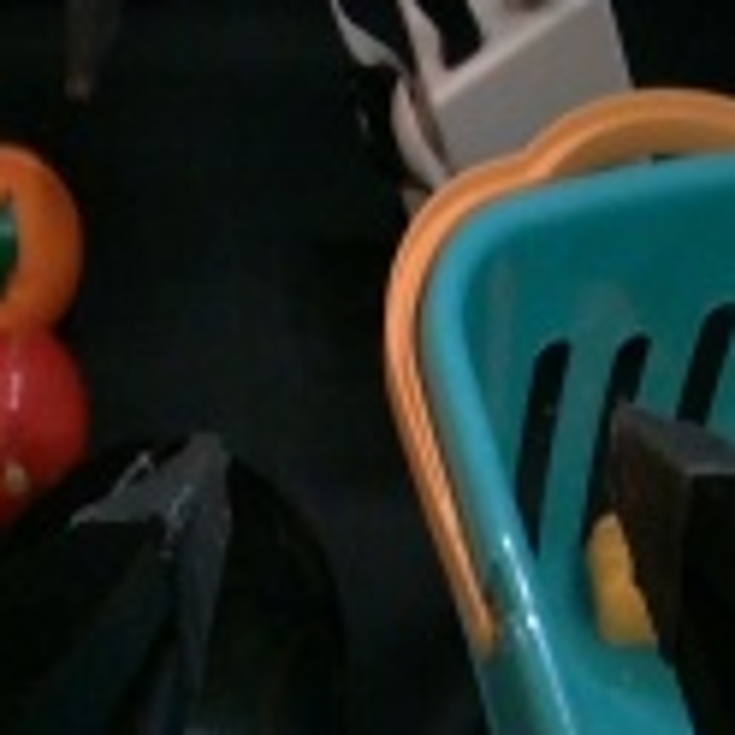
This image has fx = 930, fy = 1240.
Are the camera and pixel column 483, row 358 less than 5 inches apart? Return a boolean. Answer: false
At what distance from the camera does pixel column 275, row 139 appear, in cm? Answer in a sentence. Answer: The range from the camera to pixel column 275, row 139 is 46.1 centimeters.
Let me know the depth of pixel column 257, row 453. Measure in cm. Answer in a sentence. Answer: Measured from the camera, pixel column 257, row 453 is 36.8 centimeters away.
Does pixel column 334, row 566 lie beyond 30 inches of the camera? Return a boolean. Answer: false
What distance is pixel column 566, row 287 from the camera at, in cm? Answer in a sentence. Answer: Pixel column 566, row 287 has a depth from the camera of 28.3 centimeters.
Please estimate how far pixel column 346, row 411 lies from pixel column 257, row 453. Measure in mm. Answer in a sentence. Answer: Going straight from pixel column 346, row 411 to pixel column 257, row 453 covers 39 millimeters.
